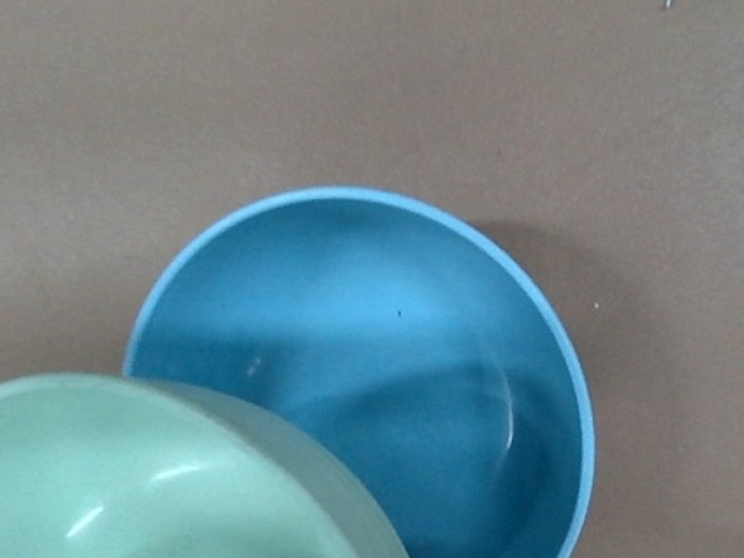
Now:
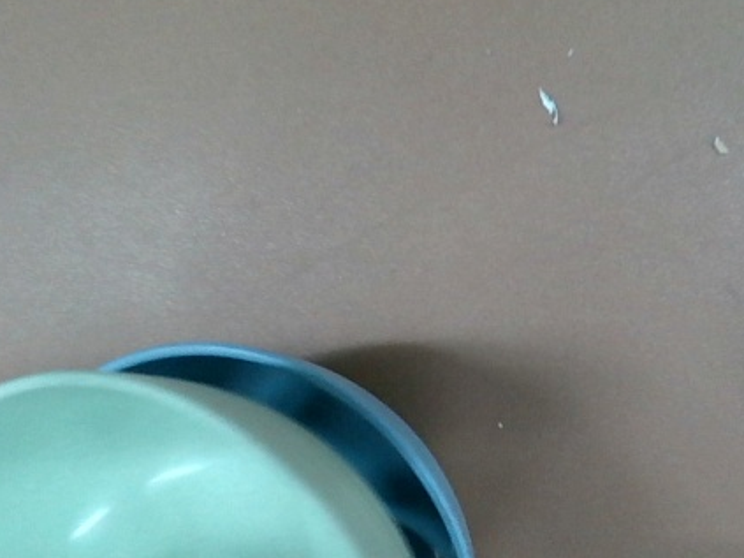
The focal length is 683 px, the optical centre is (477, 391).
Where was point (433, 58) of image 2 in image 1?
out of view
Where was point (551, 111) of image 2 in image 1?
out of view
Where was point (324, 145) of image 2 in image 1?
[437, 26]
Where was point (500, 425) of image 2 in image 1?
[596, 305]
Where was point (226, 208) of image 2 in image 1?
[335, 89]
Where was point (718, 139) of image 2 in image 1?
out of view
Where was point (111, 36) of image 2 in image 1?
out of view
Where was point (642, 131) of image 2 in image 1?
out of view
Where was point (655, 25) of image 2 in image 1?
out of view
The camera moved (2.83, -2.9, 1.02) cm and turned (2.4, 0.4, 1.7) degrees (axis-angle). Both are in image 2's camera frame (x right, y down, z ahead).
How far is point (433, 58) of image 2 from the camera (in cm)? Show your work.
Same point in image 1: out of view, so can't triangulate
Estimated depth ≈ 19.0 cm
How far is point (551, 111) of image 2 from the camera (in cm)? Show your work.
Same point in image 1: out of view, so can't triangulate
Estimated depth ≈ 18.7 cm
